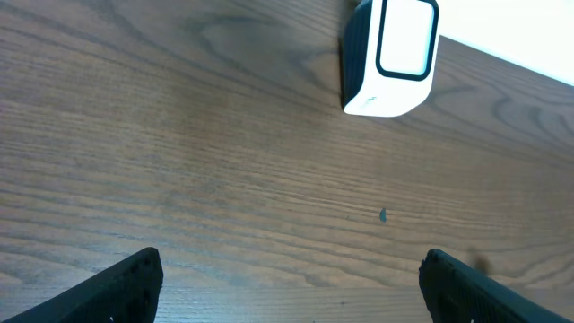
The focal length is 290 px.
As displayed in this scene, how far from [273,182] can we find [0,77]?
247 mm

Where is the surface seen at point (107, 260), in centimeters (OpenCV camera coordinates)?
(-15.5, 8.4, 24.6)

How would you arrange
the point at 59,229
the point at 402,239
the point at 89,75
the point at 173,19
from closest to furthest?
the point at 59,229
the point at 89,75
the point at 173,19
the point at 402,239

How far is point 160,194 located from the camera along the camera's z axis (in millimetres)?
266

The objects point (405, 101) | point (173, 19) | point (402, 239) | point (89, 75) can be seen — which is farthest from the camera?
point (402, 239)

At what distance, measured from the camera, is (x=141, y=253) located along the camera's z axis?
0.287 feet

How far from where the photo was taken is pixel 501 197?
42.5 cm

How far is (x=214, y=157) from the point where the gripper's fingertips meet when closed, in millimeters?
209

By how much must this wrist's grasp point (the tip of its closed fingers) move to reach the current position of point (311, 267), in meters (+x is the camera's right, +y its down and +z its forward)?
(0.025, 0.079, 0.213)

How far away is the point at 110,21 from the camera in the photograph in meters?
0.27

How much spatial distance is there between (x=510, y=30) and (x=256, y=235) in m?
0.44

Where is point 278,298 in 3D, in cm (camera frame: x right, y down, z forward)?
(-1.1, 13.7, 29.2)

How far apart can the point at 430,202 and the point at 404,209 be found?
4.4 centimetres

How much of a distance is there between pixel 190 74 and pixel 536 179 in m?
0.53

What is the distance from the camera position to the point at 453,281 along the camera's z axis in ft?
0.25

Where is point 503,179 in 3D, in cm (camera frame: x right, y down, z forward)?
(32.0, 2.7, 43.1)

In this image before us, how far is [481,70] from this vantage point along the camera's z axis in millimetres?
442

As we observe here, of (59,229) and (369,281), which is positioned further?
(369,281)

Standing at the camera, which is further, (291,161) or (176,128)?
(291,161)

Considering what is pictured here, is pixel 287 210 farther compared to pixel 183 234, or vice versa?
pixel 287 210

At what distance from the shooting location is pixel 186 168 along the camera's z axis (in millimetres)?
277

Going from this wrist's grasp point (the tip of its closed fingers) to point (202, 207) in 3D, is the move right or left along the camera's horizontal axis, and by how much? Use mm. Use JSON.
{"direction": "left", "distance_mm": 82}

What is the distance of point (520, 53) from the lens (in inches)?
17.53

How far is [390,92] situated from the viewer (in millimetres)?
299

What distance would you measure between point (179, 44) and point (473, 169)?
1.349ft

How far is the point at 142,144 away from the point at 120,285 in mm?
217

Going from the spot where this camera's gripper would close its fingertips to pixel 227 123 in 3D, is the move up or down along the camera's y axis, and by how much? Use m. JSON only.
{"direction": "up", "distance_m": 0.073}
